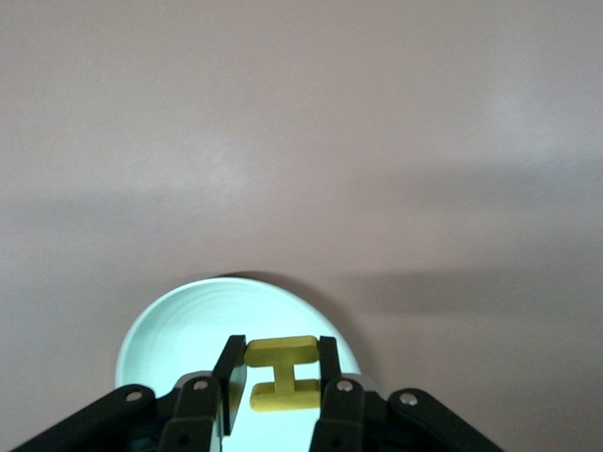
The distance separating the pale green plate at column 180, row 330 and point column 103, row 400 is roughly 8.1 inches.
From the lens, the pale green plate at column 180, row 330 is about 11.9 inches away.
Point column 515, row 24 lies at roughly 9.8 inches from the camera.
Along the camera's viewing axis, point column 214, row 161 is 11.3 inches out.
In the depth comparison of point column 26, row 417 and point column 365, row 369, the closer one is point column 365, row 369.
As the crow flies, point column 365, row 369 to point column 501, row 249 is 5.6 inches.
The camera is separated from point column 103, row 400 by 4.2 inches.
